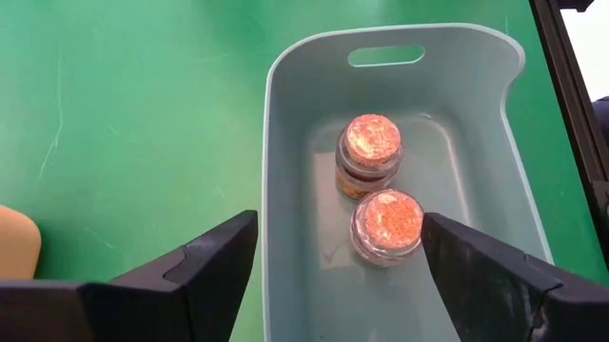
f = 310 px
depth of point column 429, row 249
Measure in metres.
0.102 m
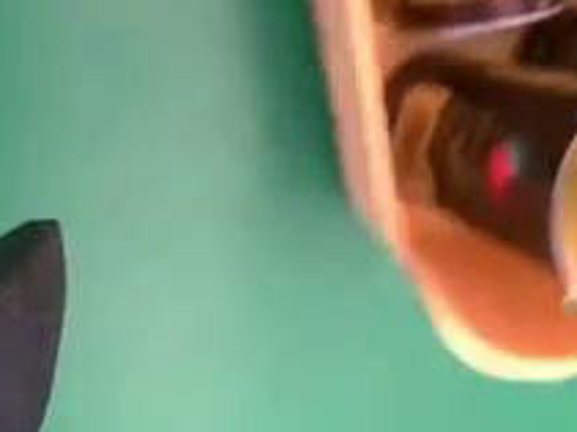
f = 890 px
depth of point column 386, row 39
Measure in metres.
0.268 m
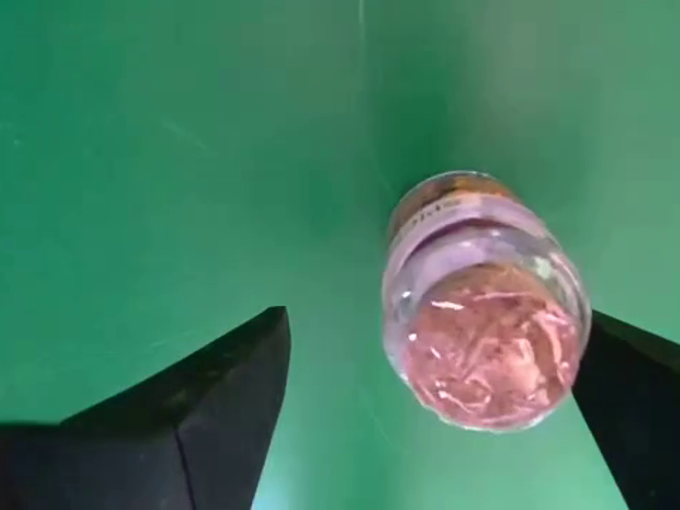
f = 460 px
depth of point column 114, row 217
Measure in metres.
0.148 m
